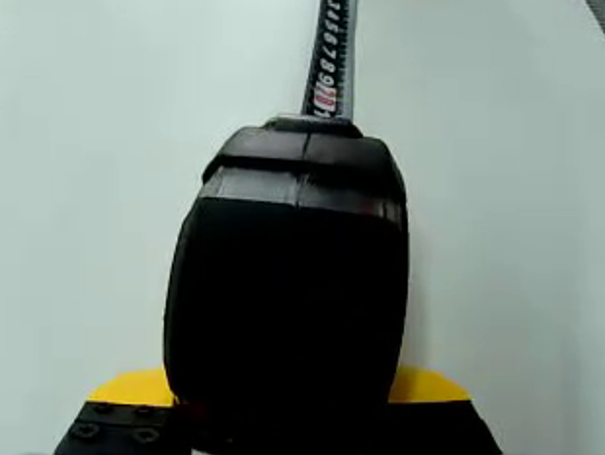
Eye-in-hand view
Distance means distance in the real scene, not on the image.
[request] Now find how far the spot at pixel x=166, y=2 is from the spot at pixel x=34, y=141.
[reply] 4.8 in
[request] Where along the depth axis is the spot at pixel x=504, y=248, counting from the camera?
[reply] 6.3 in
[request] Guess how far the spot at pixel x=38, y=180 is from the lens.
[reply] 6.8 in
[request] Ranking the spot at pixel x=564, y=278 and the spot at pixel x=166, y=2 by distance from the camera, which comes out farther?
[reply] the spot at pixel x=166, y=2
